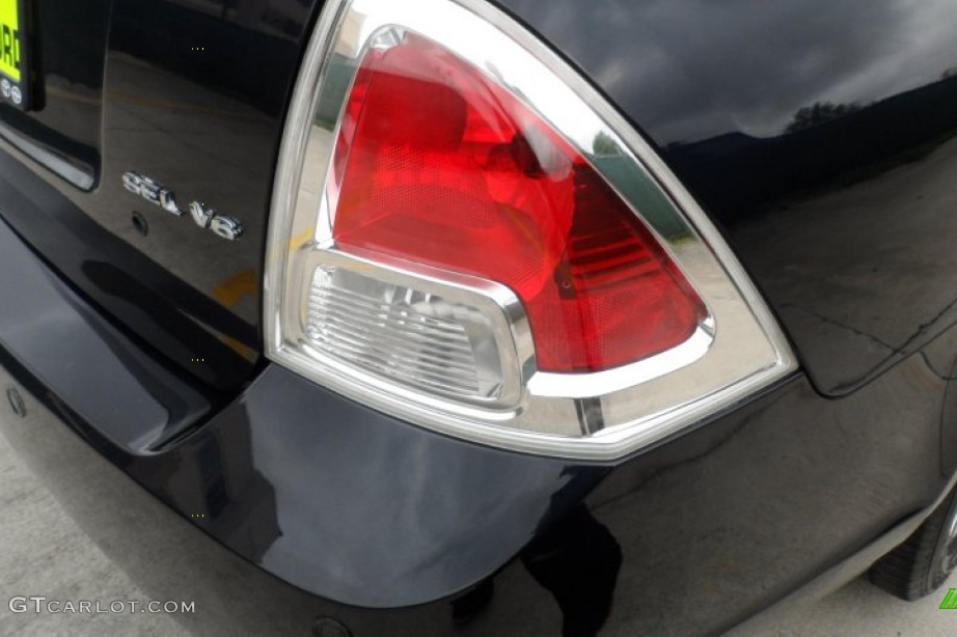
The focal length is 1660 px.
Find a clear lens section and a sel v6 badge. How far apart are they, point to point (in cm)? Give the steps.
Clear lens section: at (403, 334), depth ≈ 124.8 cm
Sel v6 badge: at (175, 210), depth ≈ 138.7 cm
Difference across the image ≈ 22.2 cm
Depth difference = 138.7 - 124.8 = 13.9 cm
Distance = sqrt(difference across the image^2 + depth difference^2) = sqrt(22.2^2 + 13.9^2) = 26.2 cm
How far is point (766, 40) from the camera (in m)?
1.24
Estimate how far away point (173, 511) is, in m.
1.33
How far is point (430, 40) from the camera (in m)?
1.19
